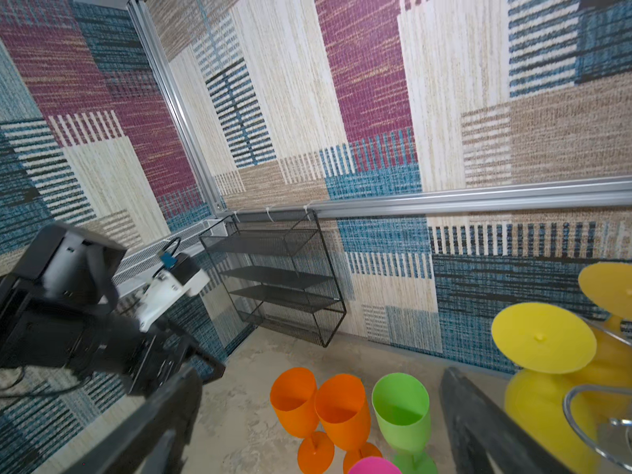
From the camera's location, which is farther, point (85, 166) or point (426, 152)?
point (85, 166)

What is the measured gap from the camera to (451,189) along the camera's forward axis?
1.605 ft

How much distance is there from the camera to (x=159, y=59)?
2.368ft

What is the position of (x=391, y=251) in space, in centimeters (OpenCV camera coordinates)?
(17.6, 3.0, 61.8)

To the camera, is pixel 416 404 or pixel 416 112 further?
pixel 416 112

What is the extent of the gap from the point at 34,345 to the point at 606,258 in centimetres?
73.8

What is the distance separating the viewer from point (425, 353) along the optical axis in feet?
2.219

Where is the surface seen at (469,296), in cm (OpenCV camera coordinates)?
(32.8, 11.8, 56.7)

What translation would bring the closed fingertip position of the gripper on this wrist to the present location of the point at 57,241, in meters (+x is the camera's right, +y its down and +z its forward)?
(-0.246, -0.046, 0.158)

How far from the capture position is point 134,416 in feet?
0.236

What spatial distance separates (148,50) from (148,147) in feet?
0.793

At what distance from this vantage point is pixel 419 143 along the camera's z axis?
479mm

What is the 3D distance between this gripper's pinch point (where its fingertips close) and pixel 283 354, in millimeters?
758

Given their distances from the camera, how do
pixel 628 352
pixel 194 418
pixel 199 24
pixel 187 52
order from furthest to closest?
pixel 187 52
pixel 199 24
pixel 628 352
pixel 194 418

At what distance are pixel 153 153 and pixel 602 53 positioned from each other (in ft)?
2.958

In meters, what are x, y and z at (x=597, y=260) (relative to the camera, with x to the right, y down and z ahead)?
(0.456, 0.035, 0.426)

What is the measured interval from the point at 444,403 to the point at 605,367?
333 millimetres

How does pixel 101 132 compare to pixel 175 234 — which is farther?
pixel 175 234

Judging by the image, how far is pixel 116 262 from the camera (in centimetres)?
28.1

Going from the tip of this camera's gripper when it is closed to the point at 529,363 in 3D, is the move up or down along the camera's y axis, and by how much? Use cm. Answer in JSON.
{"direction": "down", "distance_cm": 5.5}

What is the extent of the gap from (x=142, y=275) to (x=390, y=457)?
663 millimetres

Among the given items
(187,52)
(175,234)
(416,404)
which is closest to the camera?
(416,404)

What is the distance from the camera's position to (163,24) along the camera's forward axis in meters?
0.675

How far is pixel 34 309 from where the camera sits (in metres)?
0.245

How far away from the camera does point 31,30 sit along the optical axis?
0.543 metres

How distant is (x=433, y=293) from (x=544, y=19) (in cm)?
46.7

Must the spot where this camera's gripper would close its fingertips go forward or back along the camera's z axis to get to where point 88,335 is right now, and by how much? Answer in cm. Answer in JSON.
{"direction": "forward", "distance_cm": 17.3}
